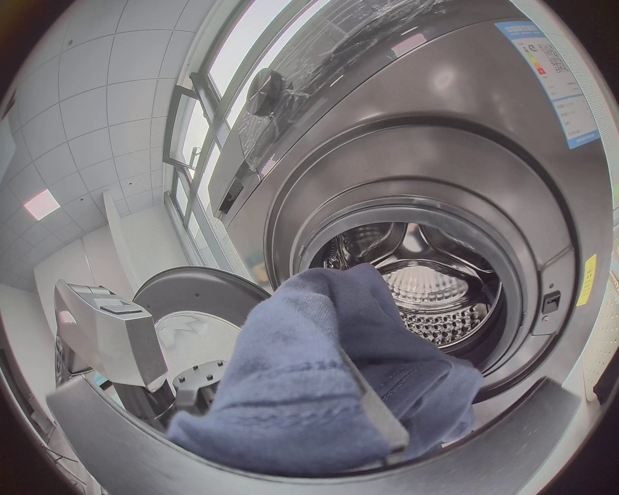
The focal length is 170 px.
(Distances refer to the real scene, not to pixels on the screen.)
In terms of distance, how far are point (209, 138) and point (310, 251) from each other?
2.052 meters

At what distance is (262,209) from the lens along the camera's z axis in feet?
0.804

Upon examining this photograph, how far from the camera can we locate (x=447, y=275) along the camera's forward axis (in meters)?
0.377

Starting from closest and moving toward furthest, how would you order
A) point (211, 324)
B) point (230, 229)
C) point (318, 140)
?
point (318, 140) → point (211, 324) → point (230, 229)

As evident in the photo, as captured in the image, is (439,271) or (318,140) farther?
(439,271)

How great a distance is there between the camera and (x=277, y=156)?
0.602 feet

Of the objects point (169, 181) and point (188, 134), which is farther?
point (169, 181)

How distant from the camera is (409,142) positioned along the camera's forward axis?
0.108 metres

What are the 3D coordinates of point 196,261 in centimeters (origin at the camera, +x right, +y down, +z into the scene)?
(-242.6, 29.8, 315.2)

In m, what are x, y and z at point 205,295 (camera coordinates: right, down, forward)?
(-0.192, 0.089, 0.270)

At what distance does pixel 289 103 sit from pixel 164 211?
4.366 m

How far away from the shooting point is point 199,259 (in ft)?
10.494

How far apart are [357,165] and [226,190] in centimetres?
23.3

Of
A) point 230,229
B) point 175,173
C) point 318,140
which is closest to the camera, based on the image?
point 318,140

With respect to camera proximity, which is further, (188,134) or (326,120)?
(188,134)

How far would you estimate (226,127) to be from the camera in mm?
1300

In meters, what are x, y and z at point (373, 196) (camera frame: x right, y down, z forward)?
(0.060, -0.048, 0.150)

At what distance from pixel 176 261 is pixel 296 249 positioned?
12.775 ft

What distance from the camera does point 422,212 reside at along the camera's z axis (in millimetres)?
122

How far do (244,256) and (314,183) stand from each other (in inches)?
9.76

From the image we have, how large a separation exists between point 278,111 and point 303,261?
0.633ft

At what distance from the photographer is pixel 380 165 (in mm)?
133

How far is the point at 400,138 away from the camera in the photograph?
0.110 meters
